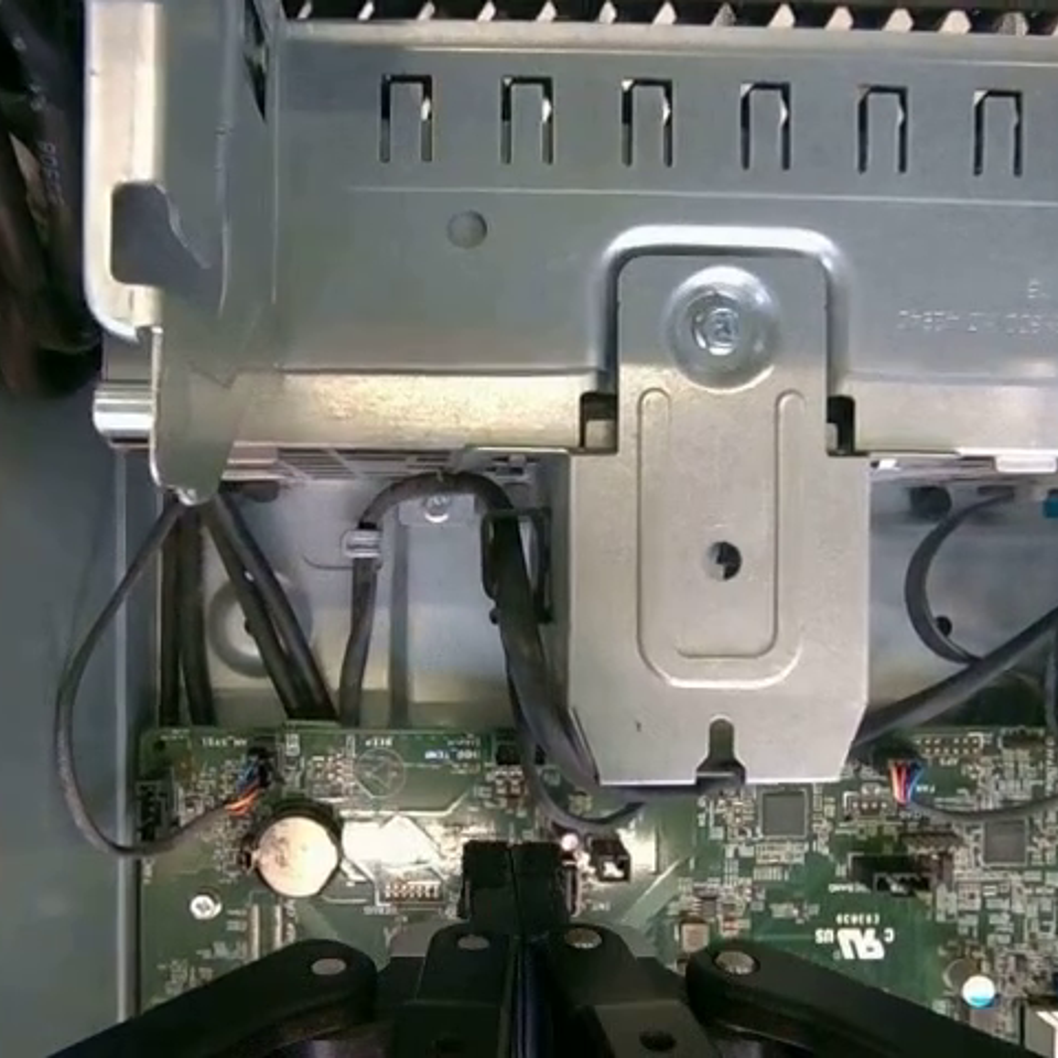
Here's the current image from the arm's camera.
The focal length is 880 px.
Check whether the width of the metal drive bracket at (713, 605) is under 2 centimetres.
No
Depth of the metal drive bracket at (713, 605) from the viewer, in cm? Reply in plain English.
Measured from the camera, the metal drive bracket at (713, 605) is 13.7 centimetres away.
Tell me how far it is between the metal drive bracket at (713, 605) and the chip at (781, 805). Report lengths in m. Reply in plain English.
The metal drive bracket at (713, 605) and the chip at (781, 805) are 0.110 metres apart.
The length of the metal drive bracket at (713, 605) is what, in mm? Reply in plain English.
The object referred to as the metal drive bracket at (713, 605) is roughly 73 millimetres long.
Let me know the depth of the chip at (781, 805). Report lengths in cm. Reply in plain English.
The camera sees the chip at (781, 805) at a depth of 22.1 centimetres.
